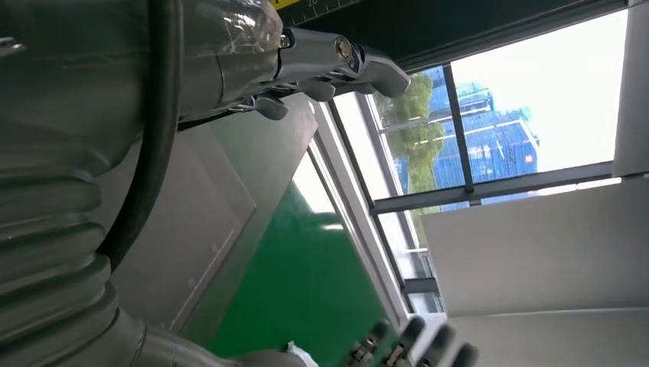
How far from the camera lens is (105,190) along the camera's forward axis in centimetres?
24.2

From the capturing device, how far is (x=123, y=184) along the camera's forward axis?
25.8 centimetres
